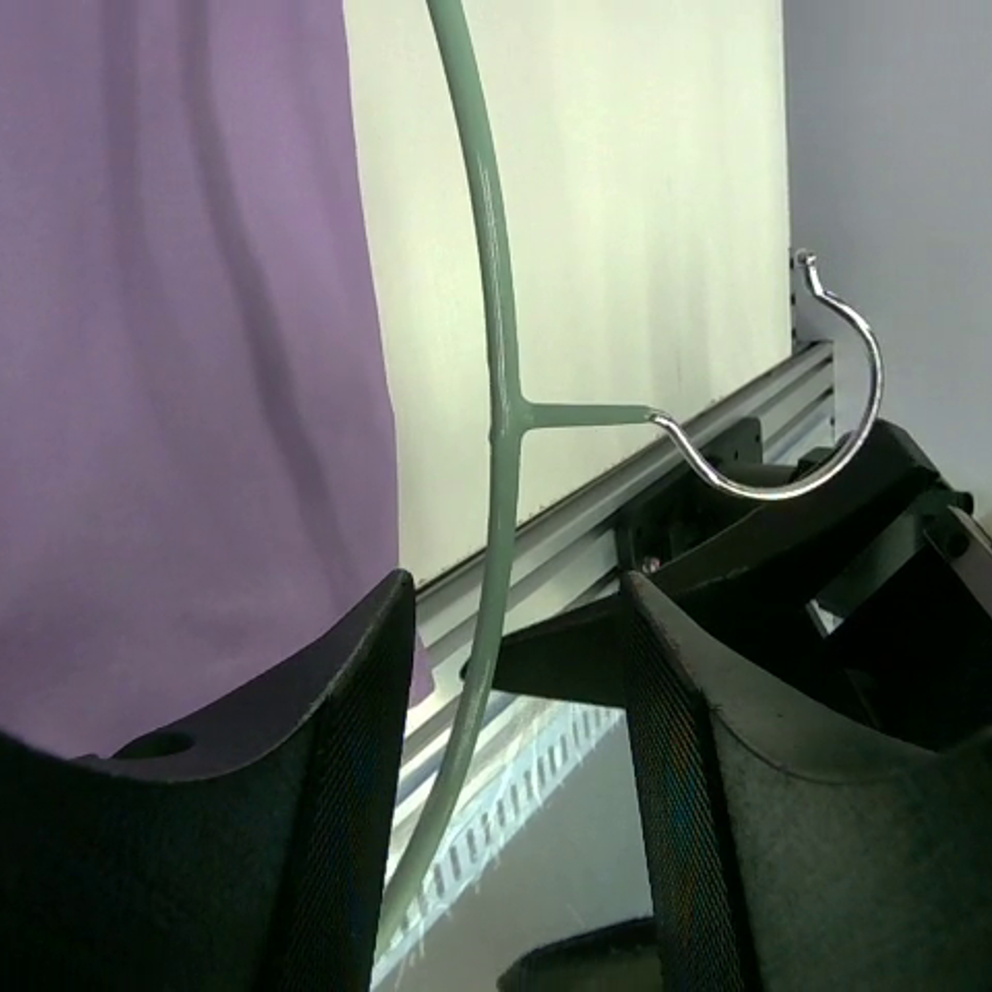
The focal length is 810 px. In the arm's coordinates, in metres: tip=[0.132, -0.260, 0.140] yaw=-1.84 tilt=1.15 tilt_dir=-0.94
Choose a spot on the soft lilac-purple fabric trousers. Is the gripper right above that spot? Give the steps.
Soft lilac-purple fabric trousers: pixel (118, 311)
Spot straight below the gripper: (170, 549)
Error right in the picture: about -0.016 m
Error up in the picture: about 0.060 m
Picture right, in the arm's axes = (cos(yaw), sin(yaw)) = (cos(-1.84), sin(-1.84)) = (-0.266, -0.964)
Picture up, in the arm's axes = (-sin(yaw), cos(yaw)) = (0.964, -0.266)
Move = error right * picture right + error up * picture up = -0.016 * (-0.266, -0.964) + 0.060 * (0.964, -0.266) = (0.062, -0.001) m
New position = tip + move = (0.132, -0.260) + (0.062, -0.001) = (0.194, -0.261) m
Length of the move = sqrt(0.062^2 + (-0.001)^2) = 0.062 m
Lined up (within 0.02 m)? 0.062 >= 0.02, so no
